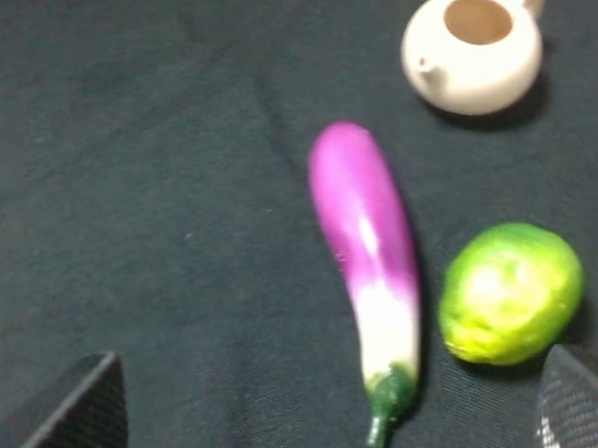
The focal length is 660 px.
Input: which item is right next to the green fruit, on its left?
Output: The purple eggplant is just to the left of the green fruit.
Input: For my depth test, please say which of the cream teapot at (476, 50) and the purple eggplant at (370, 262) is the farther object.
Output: The cream teapot.
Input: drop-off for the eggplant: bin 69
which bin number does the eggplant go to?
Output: The eggplant goes to bin 69.
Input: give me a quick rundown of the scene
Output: A purple eggplant, a green lime-like fruit and a small cream teapot sit on a dark cloth surface. The gripper's fingers show at the bottom left and bottom right corners, and nothing is being held.
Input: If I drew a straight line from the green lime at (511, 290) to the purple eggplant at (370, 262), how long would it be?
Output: 7.5 cm.
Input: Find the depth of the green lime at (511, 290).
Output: 33.1 cm.
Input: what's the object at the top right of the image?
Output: a small cream teapot
